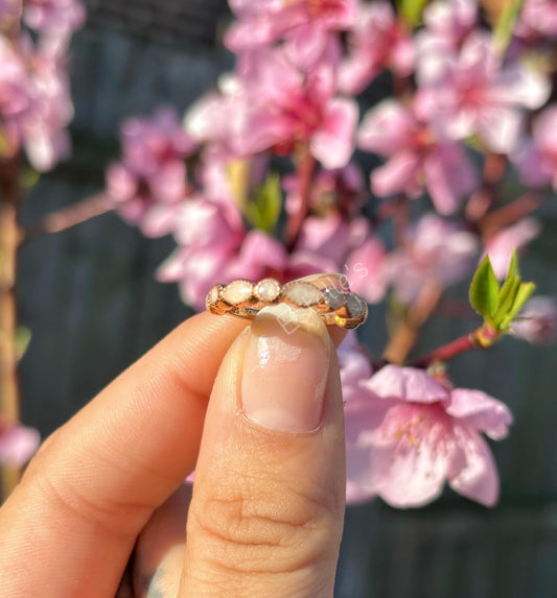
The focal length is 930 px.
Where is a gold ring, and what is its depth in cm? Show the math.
Pixel: (293, 295)
Edges: (207, 295), (366, 304)
Size in the image = √((366 - 207)² + (304 - 295)²) = 159 px
Real size ≈ 2.1 cm
Depth = focal length × real size / size in the image = 930 × 2.1 / 159 = 12.3 cm
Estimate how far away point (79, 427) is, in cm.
14.5
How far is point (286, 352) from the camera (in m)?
0.122
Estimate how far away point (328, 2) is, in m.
0.180
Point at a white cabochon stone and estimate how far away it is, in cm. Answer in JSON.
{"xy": [301, 293], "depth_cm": 12.0}
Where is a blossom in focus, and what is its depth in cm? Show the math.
Pixel: (420, 438)
Edges: (347, 430), (504, 436)
Size in the image = √((504 - 347)² + (436 - 430)²) = 157 px
Real size ≈ 2.5 cm
Depth = focal length × real size / size in the image = 930 × 2.5 / 157 = 14.8 cm
